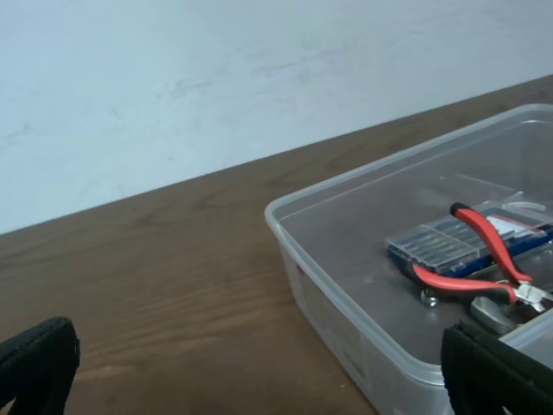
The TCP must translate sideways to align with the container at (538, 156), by 28 centimeters right.
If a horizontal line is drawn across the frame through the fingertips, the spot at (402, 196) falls above it.
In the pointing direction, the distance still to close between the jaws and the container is 29 centimeters.
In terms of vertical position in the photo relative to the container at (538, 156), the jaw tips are further down.
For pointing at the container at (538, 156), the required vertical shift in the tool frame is down.
